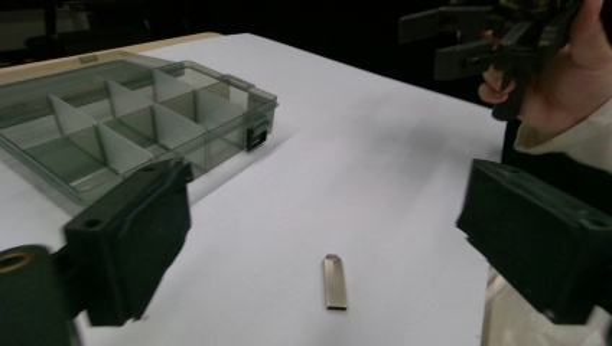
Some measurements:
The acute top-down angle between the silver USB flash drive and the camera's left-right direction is 90 deg.
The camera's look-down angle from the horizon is 37 deg.
